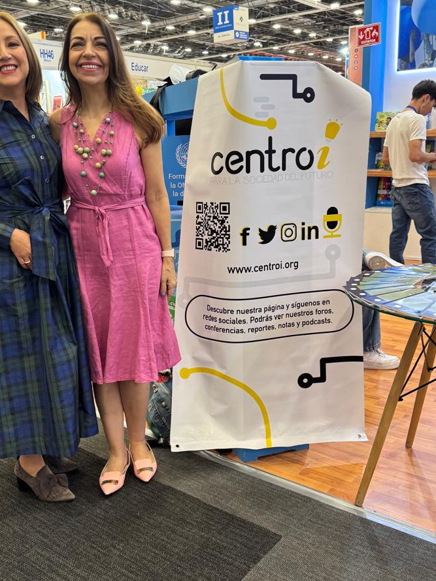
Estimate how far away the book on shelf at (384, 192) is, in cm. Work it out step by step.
Edges: (384, 177), (384, 207)
Real span ≈ 31.1 cm
Span in pixels = 207 - 177 = 30 px
Focal length ≈ 570 px
Distance from the camera = focal length × real span / span in pixels = 570 × 31.1 / 30 = 590.9 cm
